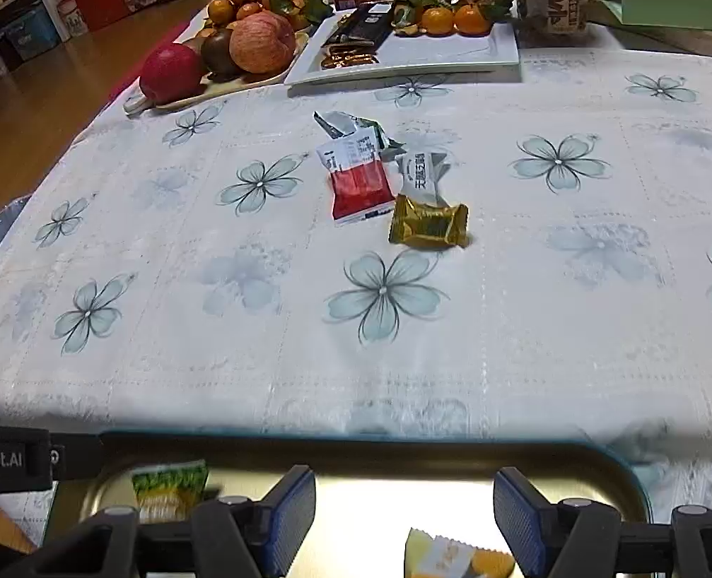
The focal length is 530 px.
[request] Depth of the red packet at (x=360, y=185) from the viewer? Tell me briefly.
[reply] Around 38.6 centimeters.
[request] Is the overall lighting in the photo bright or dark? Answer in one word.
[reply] Bright
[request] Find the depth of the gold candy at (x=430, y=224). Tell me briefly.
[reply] Maybe 34.3 centimeters.
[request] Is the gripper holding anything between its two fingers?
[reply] No, nothing is gripped between the two fingers.
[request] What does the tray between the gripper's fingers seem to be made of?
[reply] It seems to be made of shiny, gold-coloured metal.
